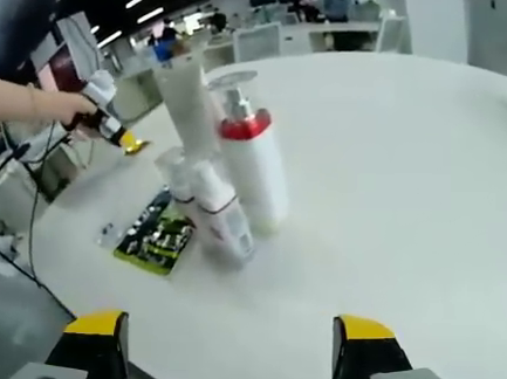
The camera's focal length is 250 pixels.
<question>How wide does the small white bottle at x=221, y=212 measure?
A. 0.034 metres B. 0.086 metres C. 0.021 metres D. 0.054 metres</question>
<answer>A</answer>
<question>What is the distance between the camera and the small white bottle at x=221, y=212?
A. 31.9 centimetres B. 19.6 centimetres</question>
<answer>B</answer>
